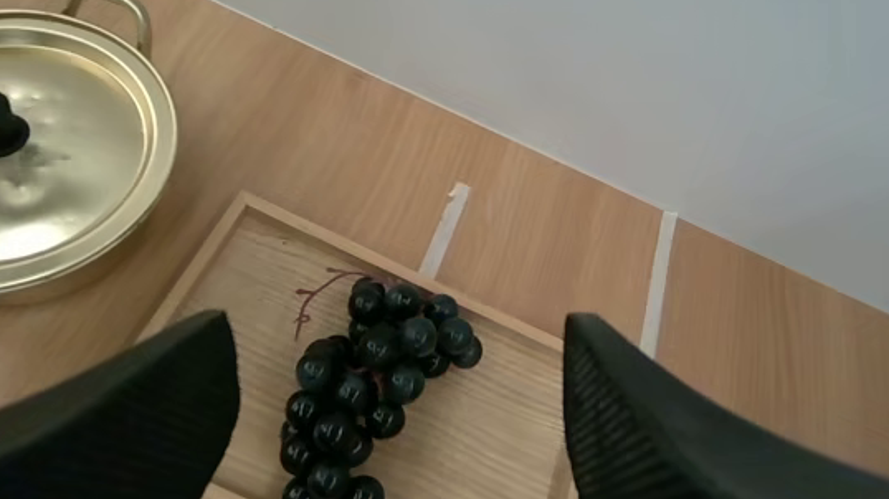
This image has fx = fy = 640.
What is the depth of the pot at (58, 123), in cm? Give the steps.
Physical size ~ 16.1 cm
Edges: (57, 14), (57, 293)
Size in pixels = 293 - 14 = 279 px
Depth = focal length * physical size / size in pixels = 640 * 16.1 / 279 = 36.9 cm
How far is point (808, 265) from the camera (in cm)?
51.8
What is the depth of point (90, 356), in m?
0.353
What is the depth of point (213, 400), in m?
0.109
